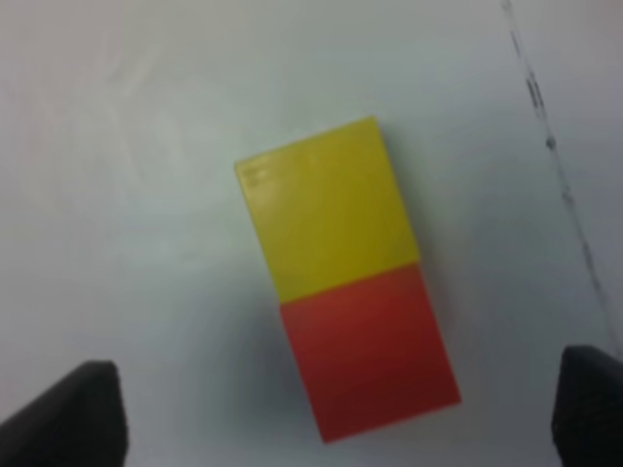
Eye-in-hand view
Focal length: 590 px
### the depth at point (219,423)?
about 7.7 in

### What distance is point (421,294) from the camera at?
about 6.3 in

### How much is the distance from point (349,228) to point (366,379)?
about 1.6 in

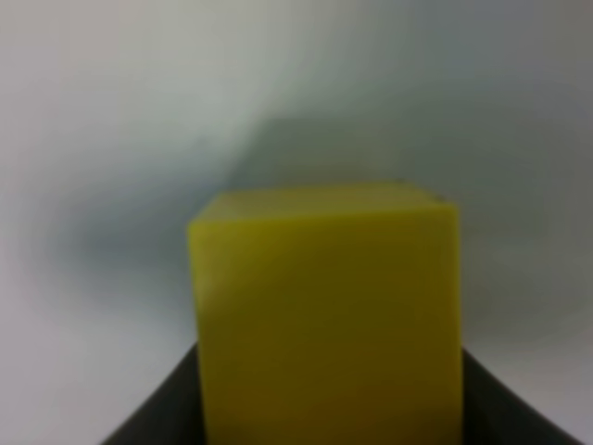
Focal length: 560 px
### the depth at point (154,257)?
about 5.2 in

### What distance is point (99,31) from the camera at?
about 4.7 in

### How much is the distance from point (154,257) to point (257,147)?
about 1.4 in

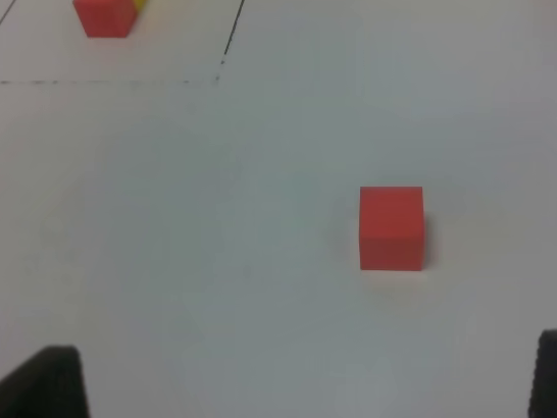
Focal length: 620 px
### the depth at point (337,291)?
about 15.8 in

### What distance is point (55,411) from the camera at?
about 4.1 in

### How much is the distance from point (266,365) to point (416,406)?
about 3.5 in

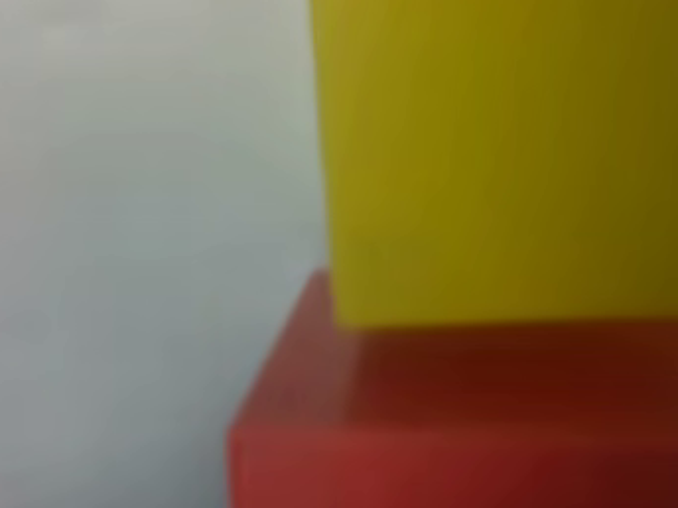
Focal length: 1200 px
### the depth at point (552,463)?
about 3.6 in

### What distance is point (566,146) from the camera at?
about 3.3 in

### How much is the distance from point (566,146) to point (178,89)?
about 2.0 in

